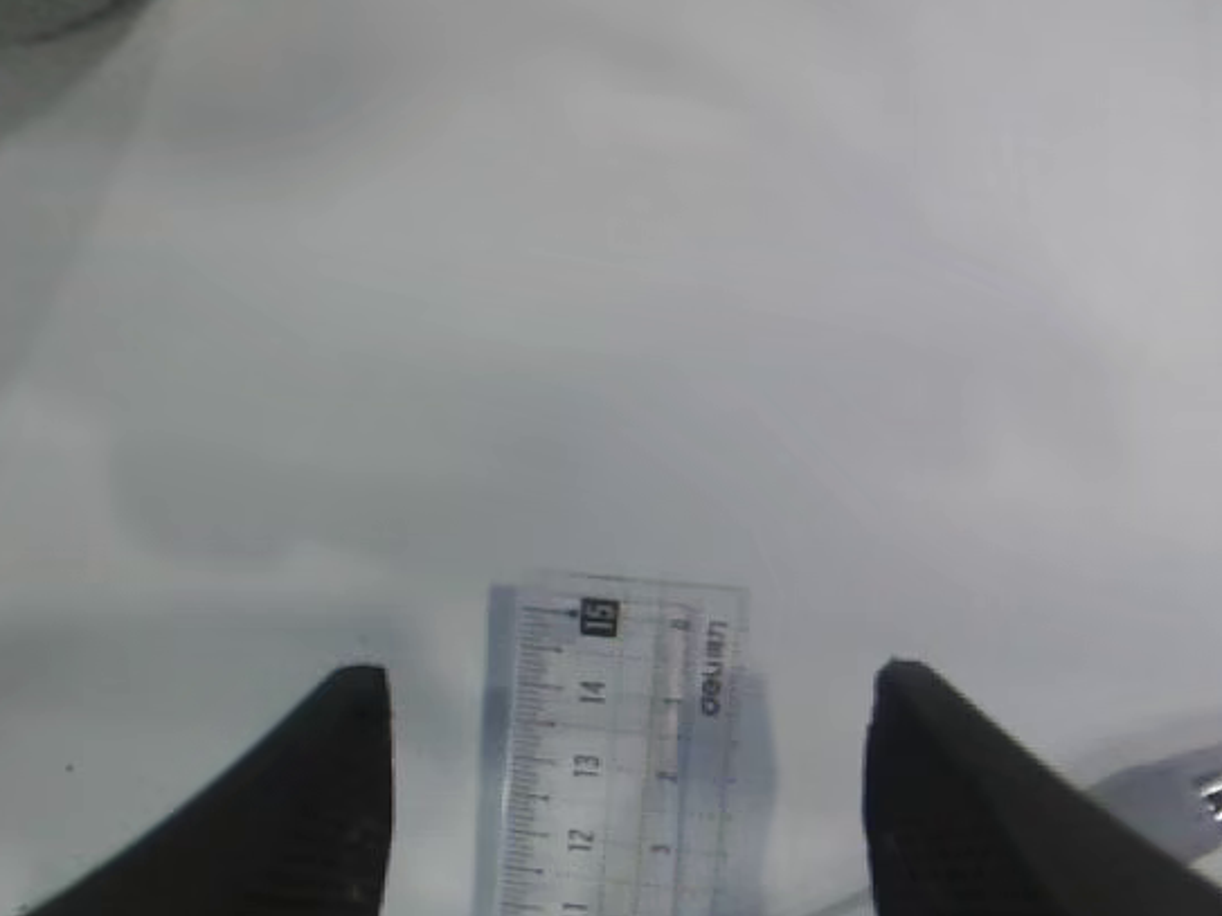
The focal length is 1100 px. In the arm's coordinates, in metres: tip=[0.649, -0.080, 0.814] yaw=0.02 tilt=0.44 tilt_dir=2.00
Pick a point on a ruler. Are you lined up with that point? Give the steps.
Ruler: at (617, 669)
Spot straight below the gripper: (675, 680)
Gap right in the image ~ -0.009 m
Gap up in the image ~ 0.001 m
Image right, in the arm's axes = (cos(yaw), sin(yaw)) = (cos(0.02), sin(0.02)) = (1.000, 0.020)
Image up, in the arm's axes = (-sin(yaw), cos(yaw)) = (-0.020, 1.000)
Move = gap right * image right + gap up * image up = -0.009 * (1.000, 0.020) + 0.001 * (-0.020, 1.000) = (-0.009, 0.001) m
Goal = tip + move = (0.649, -0.080) + (-0.009, 0.001) = (0.640, -0.079) m
Distance to move = sqrt((-0.009)**2 + 0.001**2) = 0.009 m
Lined up (within 0.02 m)? 0.009 < 0.02, so yes
